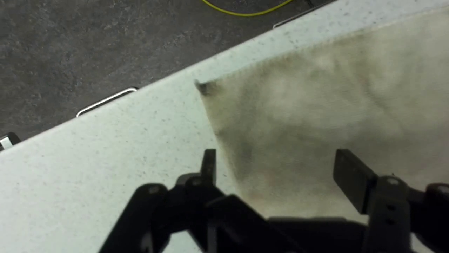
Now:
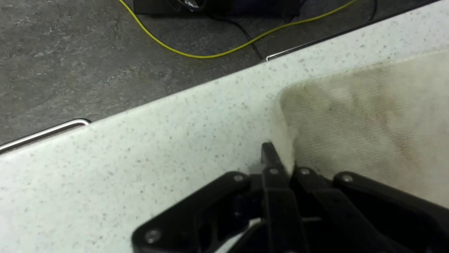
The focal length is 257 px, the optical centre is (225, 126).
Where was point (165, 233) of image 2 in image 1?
on the gripper
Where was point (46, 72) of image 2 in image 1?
[114, 43]
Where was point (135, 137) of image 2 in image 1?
[160, 102]
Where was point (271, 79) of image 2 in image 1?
[260, 52]
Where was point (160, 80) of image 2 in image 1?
[211, 42]
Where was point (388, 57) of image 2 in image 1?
[374, 22]
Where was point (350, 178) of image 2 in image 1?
on the gripper
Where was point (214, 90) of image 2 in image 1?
[214, 64]
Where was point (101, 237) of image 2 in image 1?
[144, 171]
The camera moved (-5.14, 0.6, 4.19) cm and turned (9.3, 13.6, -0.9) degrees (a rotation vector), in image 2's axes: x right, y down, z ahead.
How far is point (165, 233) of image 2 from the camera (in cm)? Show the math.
Same point in image 1: it moves with the camera, so can't triangulate
Depth ≈ 8.7 cm
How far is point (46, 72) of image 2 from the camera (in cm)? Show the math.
Same point in image 1: (114, 43)
Lens distortion: small
With the camera's turn undone = (114, 43) rotated by (-9.3, -13.6, 0.9) degrees = (40, 76)
Parallax in x = 40 − 46 = -6 px, too small to triangulate
Depth ≈ 100.0 cm
